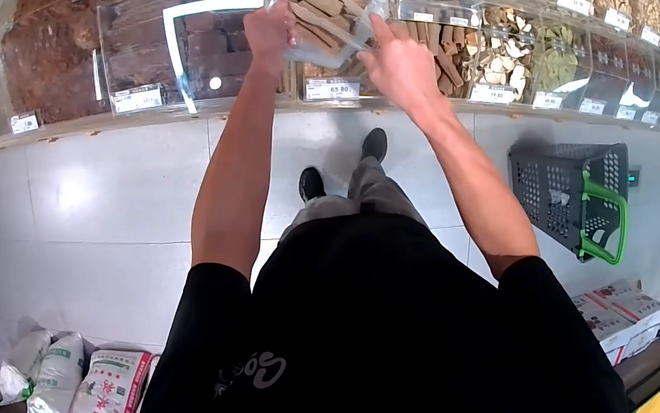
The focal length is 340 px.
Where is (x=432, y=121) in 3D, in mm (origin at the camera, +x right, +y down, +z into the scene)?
(120, -101, 377)

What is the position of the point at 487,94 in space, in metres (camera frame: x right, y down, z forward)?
(0.327, -0.234, 0.621)

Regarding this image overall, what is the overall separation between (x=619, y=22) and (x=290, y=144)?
4.016 feet

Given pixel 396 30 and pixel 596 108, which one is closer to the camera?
pixel 396 30

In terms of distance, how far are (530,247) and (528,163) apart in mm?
1105

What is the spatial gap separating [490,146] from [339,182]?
0.77 meters

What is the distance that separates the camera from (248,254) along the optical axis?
1.124 ft

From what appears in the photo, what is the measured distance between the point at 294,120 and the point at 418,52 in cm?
100.1

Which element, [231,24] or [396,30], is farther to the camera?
[231,24]

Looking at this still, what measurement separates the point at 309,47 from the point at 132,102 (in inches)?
13.07

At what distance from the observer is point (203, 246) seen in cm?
32.1

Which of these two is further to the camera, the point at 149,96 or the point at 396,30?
the point at 149,96

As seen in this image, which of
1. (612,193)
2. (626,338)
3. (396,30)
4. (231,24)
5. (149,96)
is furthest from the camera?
(626,338)

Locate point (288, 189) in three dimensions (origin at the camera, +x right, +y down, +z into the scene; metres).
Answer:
(-0.178, -0.072, 1.424)

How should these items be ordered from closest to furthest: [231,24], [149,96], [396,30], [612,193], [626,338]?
[396,30] < [231,24] < [149,96] < [612,193] < [626,338]

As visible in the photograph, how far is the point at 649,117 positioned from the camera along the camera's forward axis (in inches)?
26.14

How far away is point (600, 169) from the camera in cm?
117.5

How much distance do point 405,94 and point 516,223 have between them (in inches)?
8.20

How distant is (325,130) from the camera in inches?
53.61

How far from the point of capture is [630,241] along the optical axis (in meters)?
1.90

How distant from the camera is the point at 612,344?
134.1cm

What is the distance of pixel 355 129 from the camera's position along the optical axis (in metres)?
1.39

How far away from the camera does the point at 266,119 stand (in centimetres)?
41.2
